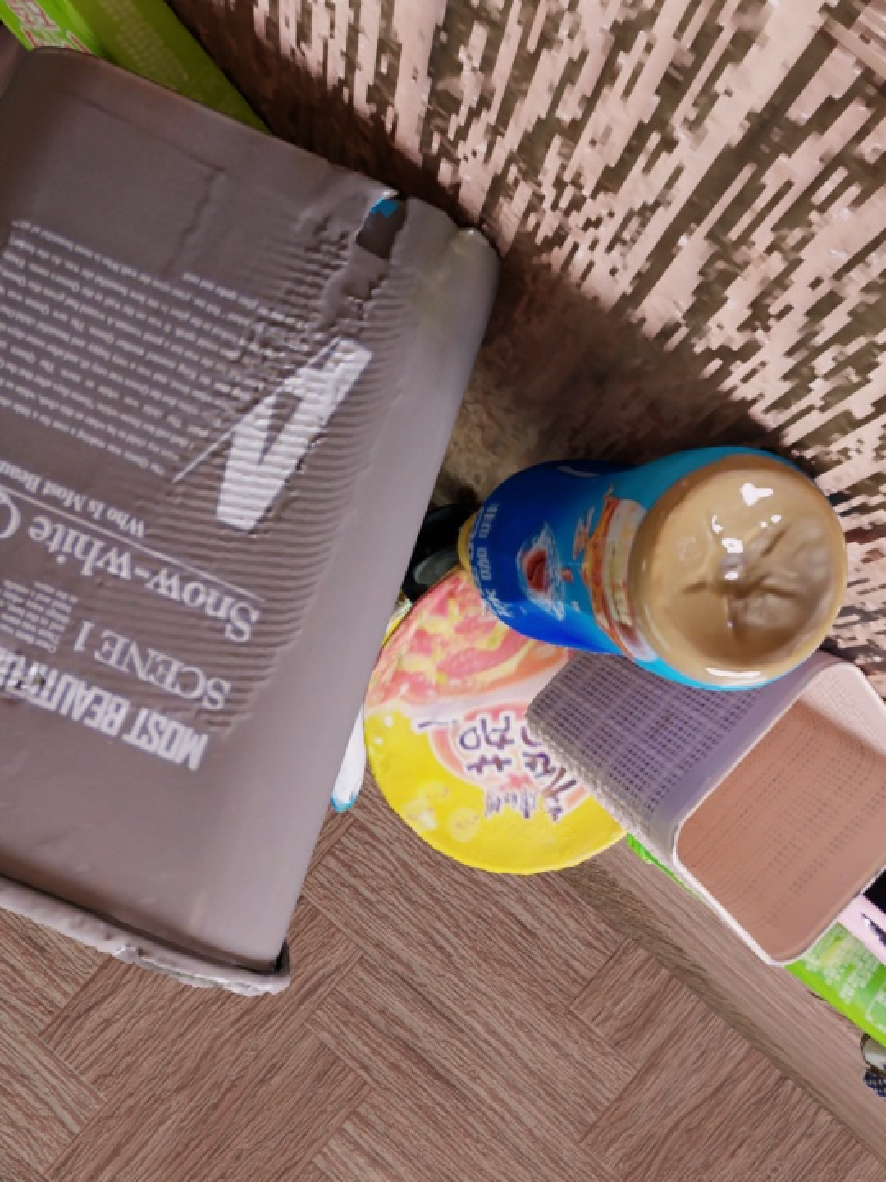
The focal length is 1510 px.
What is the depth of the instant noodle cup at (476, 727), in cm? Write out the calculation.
Edges: (452, 570), (545, 872)
Real size ≈ 14.7 cm
Size in pixels = sqrt((545 - 452)^2 + (872 - 570)^2) = 316 px
Depth = focal length * real size / size in pixels = 1510 * 14.7 / 316 = 70.2 cm
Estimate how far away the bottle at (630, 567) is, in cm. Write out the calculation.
Edges: (463, 558), (848, 560)
Real size ≈ 12.6 cm
Size in pixels = sqrt((848 - 463)^2 + (560 - 558)^2) = 385 px
Depth = focal length * real size / size in pixels = 1510 * 12.6 / 385 = 49.4 cm
